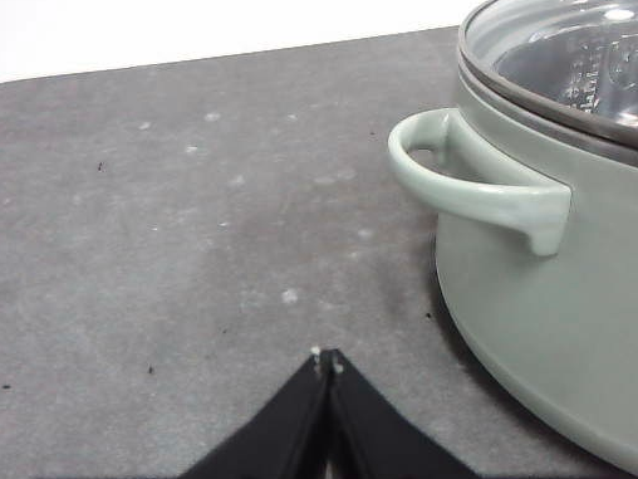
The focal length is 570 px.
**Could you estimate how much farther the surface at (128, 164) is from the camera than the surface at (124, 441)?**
The surface at (128, 164) sits 0.235 m further back.

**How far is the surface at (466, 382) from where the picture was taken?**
0.261 m from the camera.

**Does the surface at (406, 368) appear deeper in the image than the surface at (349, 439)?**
yep

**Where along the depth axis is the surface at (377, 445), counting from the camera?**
Around 0.086 m.

